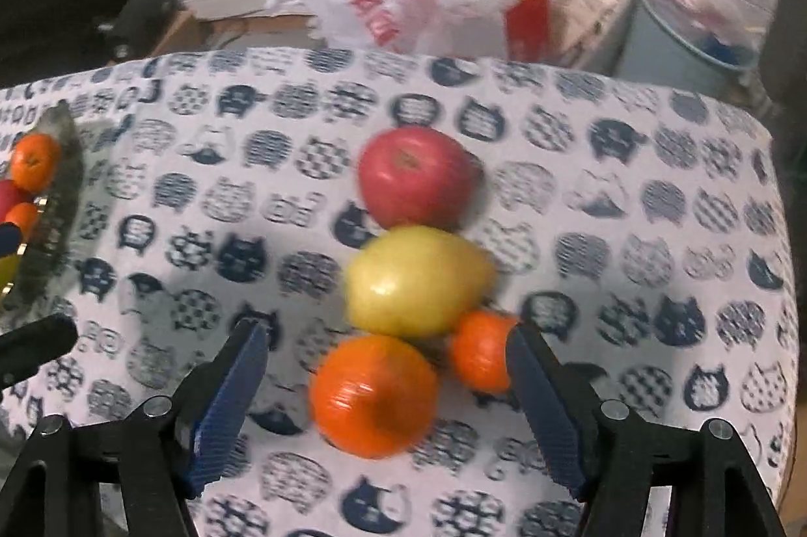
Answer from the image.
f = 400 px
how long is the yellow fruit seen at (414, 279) Around 8 centimetres long.
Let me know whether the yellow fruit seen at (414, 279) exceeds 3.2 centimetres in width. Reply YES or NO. YES.
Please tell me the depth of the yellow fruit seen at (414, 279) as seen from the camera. That's 20 centimetres.
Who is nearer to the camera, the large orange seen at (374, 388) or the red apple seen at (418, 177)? It's the large orange.
